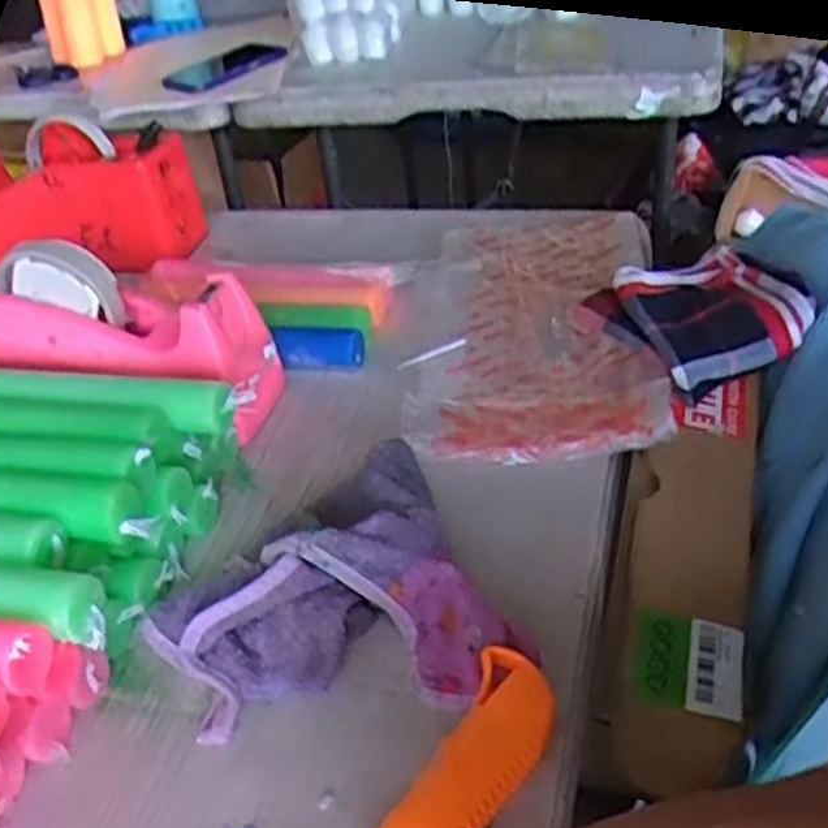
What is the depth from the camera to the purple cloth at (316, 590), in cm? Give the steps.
Edge pixels: (196, 737), (465, 572)
Physical size parallel to the image plane ~ 15.0 cm
Size in the image = sqrt((465 - 196)**2 + (737 - 572)**2) = 316 px
Focal length ~ 930 px
Distance from the camera = focal length * physical size / size in the image = 930 * 15.0 / 316 = 44.1 cm
